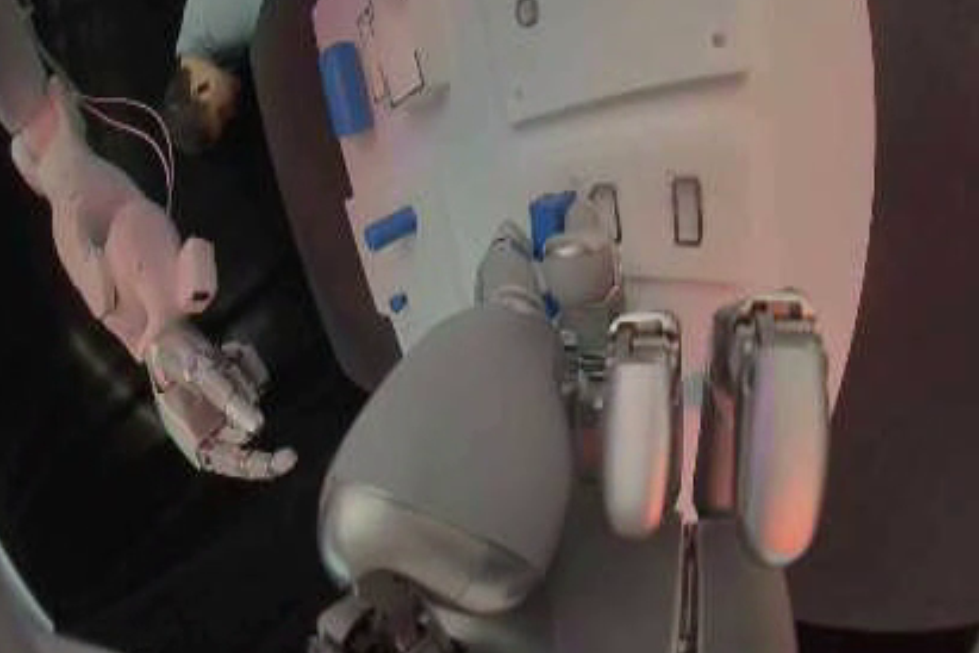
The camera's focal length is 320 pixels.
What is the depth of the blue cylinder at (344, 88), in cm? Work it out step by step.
Real size ≈ 5.8 cm
Edge pixels: (333, 43), (355, 131)
Apparent size = √((355 − 333)² + (131 − 43)²) = 91 px
Depth = focal length × real size / apparent size = 320 × 5.8 / 91 = 20.4 cm
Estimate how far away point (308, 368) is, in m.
0.884
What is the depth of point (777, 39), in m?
0.081
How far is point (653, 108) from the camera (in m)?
0.117
